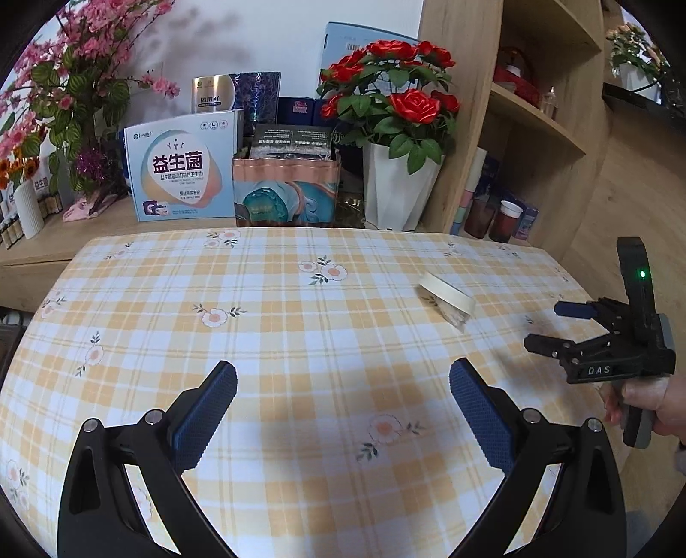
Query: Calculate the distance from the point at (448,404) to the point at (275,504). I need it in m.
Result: Approx. 0.188 m.
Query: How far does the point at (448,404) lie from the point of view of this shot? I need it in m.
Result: Approx. 0.234 m.
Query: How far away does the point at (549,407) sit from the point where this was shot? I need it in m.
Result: Approx. 0.227 m.
